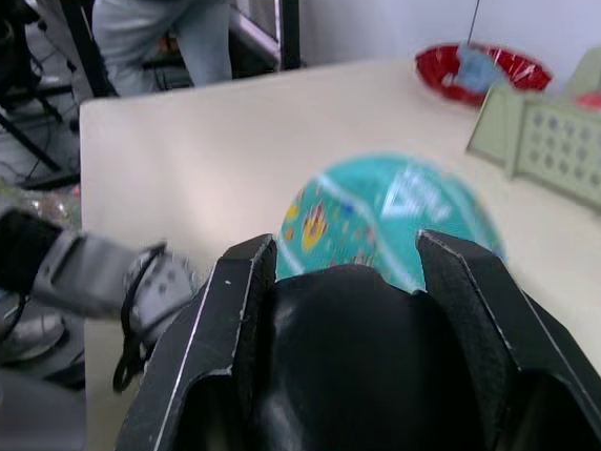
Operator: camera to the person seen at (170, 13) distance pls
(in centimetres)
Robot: 117.1 centimetres
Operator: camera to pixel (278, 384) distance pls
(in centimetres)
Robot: 6.5 centimetres
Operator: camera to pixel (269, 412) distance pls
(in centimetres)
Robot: 6.4 centimetres
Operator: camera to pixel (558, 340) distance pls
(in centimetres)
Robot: 6.0 centimetres
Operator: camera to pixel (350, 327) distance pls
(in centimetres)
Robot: 7.2 centimetres
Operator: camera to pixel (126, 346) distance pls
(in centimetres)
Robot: 29.1 centimetres
